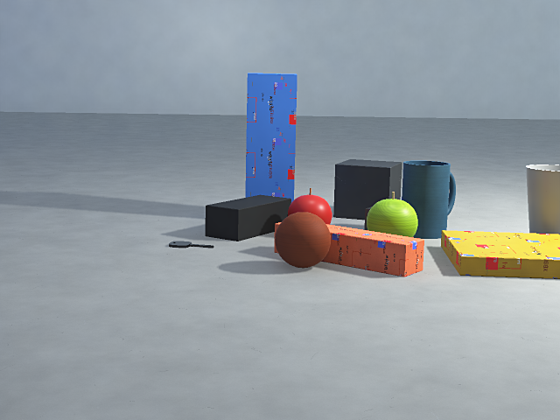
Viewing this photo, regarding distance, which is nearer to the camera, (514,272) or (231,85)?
(514,272)

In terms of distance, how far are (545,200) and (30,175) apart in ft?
3.634

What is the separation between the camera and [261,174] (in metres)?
1.270

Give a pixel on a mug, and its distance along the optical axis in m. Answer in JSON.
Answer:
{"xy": [429, 195], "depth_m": 1.172}

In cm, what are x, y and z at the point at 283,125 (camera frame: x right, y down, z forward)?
(0.6, -12.8, 125.8)

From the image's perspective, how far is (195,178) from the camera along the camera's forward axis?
70.13 inches

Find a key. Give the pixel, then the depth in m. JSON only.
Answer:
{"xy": [186, 244], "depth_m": 1.089}

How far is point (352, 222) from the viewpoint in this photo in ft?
4.261

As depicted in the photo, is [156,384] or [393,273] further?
[393,273]

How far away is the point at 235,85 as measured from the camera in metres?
4.455

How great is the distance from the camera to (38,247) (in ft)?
3.501

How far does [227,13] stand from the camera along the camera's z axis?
4.384 metres

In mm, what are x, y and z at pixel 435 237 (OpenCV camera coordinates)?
(222, 39, 1184)

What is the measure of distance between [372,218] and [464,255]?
0.171m

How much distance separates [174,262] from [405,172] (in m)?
0.382

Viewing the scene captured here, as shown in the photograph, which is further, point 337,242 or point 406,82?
point 406,82

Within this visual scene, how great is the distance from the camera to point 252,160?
1.266 meters

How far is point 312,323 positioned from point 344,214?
0.578 m

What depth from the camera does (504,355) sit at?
0.692m
